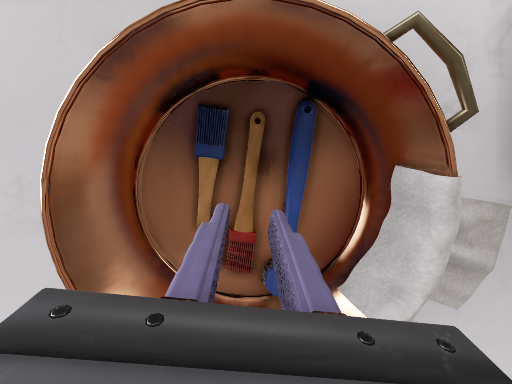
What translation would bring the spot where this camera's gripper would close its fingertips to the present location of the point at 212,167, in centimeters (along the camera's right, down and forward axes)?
(-4.8, -5.4, 8.9)

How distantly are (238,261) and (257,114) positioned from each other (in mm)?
189

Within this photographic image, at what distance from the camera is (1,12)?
0.27 meters

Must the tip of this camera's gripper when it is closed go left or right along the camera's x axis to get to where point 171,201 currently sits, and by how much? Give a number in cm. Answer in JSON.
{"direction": "left", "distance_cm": 10.4}

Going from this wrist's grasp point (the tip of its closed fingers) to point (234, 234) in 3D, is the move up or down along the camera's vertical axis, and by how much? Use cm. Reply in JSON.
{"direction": "down", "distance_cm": 3.1}

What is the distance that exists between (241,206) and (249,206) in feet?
0.03

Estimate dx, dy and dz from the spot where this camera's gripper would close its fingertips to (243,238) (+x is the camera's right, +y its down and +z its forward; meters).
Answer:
(-0.011, 0.037, 0.108)

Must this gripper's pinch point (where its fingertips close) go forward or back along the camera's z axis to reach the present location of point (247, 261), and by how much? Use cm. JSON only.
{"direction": "forward", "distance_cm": 11.5}

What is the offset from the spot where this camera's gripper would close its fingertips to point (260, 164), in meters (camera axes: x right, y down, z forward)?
(0.011, -0.059, 0.101)

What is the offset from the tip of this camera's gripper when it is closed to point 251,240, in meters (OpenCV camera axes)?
(0.000, 0.040, 0.109)

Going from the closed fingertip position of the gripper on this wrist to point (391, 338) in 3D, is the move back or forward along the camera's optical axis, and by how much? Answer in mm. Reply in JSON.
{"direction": "back", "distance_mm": 137}

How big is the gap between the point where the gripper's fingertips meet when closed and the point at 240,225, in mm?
108

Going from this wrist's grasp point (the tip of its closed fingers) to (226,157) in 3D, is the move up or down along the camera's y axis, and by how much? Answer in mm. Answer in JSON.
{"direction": "up", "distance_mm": 67}

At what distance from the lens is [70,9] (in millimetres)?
268

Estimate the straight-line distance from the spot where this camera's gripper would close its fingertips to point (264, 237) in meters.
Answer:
0.13

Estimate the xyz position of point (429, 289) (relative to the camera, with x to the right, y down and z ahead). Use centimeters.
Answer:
(16.2, 9.1, 22.6)

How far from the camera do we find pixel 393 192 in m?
0.27

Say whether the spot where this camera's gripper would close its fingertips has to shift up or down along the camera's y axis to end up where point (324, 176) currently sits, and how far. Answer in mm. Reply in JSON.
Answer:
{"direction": "up", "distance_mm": 44}

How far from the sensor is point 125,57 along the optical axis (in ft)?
0.63
